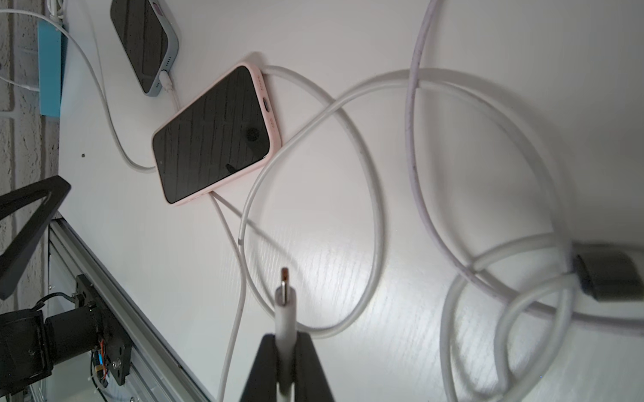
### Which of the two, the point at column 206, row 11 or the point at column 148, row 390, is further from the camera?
the point at column 148, row 390

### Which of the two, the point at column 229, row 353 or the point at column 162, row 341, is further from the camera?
the point at column 162, row 341

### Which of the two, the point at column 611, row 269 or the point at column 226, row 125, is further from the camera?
the point at column 226, row 125

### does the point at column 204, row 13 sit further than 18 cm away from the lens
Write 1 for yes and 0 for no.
1

